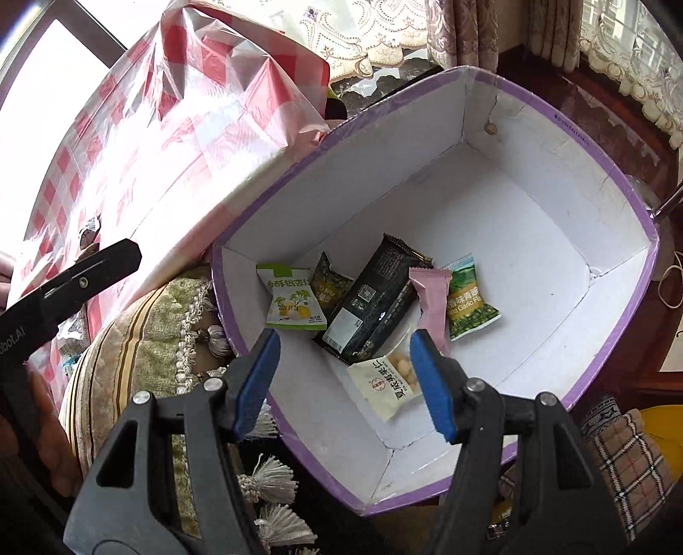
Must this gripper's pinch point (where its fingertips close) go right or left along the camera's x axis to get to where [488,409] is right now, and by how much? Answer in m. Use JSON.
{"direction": "right", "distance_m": 0.041}

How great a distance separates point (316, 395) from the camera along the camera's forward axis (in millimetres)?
203

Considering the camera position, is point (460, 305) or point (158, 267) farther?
point (460, 305)

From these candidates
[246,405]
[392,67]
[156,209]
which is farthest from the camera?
[392,67]

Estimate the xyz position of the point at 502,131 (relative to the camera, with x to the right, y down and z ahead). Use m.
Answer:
(0.167, -0.144, 0.218)

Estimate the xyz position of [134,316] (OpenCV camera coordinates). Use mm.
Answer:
(-154, 37, 143)

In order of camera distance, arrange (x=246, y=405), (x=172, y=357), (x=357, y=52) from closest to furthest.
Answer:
(x=246, y=405) < (x=172, y=357) < (x=357, y=52)

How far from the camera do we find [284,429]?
14.2 centimetres

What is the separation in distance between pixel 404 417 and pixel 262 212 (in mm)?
230

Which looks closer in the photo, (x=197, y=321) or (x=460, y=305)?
(x=197, y=321)

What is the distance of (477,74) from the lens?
17.9 cm

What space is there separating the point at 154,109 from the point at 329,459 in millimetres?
526

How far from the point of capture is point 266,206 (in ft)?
0.694

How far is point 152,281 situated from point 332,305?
174mm

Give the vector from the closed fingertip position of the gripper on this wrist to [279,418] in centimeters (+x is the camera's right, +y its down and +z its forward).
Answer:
(-4.5, 6.3, 1.8)

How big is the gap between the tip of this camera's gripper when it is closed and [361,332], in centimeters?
11.7

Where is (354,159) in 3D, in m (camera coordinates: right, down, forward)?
(0.008, -0.098, 0.228)

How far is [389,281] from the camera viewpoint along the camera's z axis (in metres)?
0.250

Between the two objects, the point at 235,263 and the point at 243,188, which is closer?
the point at 243,188

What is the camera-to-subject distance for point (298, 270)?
0.271 m

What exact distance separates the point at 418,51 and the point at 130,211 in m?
1.208

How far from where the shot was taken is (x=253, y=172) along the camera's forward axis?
17.2 centimetres

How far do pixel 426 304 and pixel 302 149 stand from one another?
0.537ft

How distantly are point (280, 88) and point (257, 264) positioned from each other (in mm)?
169

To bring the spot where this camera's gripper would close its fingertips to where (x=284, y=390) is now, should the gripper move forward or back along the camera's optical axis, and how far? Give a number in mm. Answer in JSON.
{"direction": "forward", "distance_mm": 45}

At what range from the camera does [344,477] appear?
0.133 m

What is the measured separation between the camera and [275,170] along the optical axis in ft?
0.576
